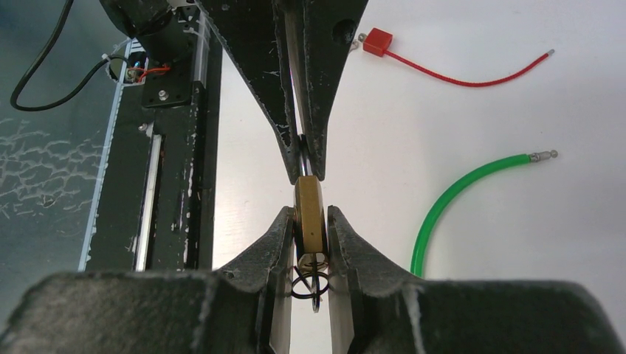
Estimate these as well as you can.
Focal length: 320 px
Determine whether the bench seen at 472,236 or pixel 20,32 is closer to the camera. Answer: The bench seen at 472,236, it seems.
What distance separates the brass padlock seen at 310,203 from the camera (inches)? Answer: Its depth is about 4.7 inches.
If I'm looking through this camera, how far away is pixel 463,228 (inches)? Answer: Roughly 13.7 inches from the viewpoint.
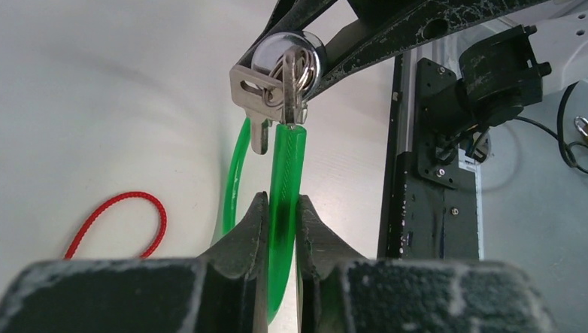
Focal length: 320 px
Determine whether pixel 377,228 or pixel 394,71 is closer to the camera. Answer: Pixel 377,228, it seems.
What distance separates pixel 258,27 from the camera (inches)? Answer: Its depth is about 16.0 inches.
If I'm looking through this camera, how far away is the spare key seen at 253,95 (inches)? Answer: Roughly 4.9 inches from the viewpoint.
